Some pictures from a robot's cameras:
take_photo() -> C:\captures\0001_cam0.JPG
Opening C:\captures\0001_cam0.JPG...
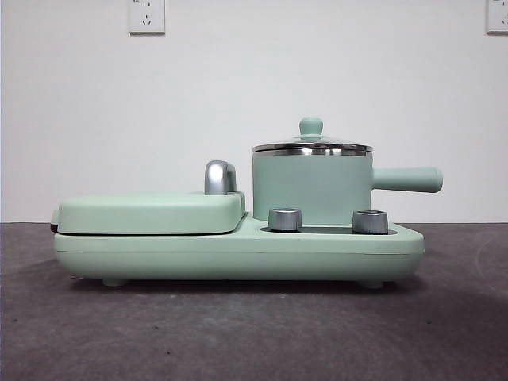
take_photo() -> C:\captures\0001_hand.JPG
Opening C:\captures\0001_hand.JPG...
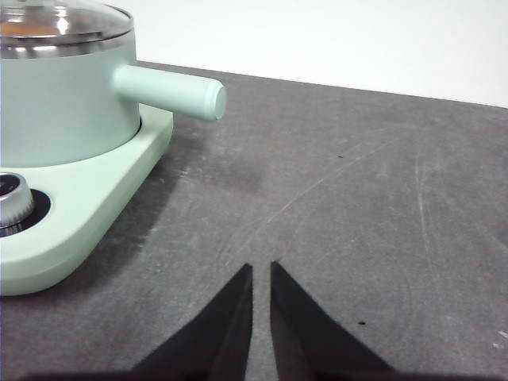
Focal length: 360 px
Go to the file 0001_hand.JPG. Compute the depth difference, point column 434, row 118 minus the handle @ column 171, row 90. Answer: 335mm.
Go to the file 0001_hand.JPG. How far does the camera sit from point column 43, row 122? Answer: 253mm.
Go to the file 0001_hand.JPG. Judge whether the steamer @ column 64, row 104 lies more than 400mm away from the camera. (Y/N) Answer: N.
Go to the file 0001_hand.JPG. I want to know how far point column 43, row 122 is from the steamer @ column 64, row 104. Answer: 19mm.
